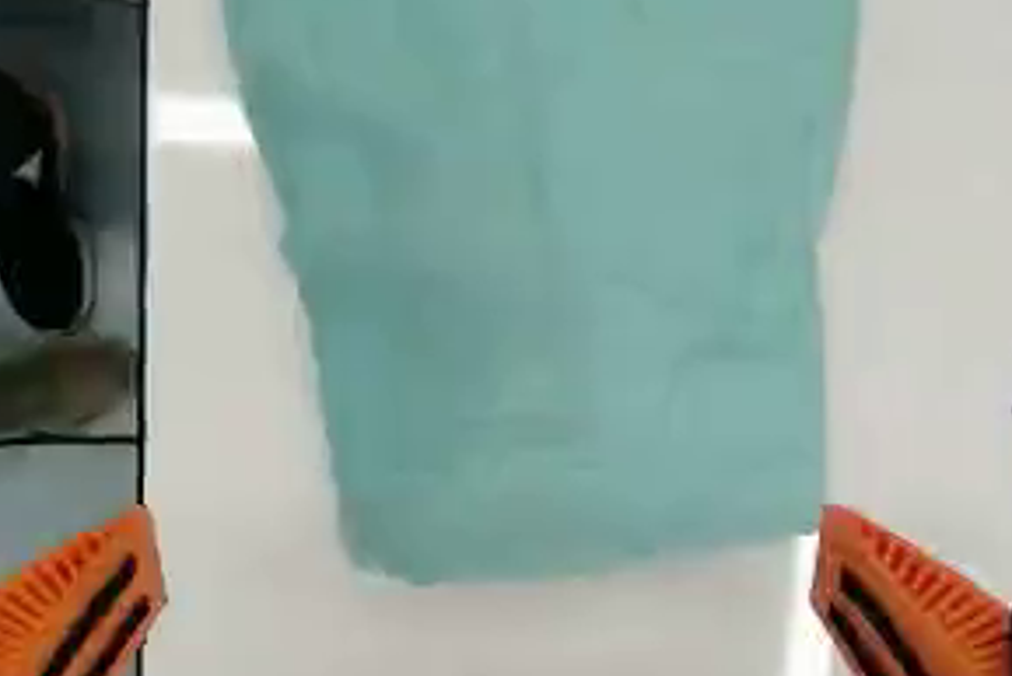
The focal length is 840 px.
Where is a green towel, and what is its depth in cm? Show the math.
Location: (537, 8)
Edge pixels: (261, 145), (827, 186)
Span in pixels = √((827 − 261)² + (186 − 145)²) = 567 px
Physical span ≈ 17.4 cm
Distance from the camera = focal length × physical span / span in pixels = 840 × 17.4 / 567 = 25.8 cm
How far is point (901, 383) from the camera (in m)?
0.276
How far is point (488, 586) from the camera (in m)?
0.269
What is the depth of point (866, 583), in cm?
15.9
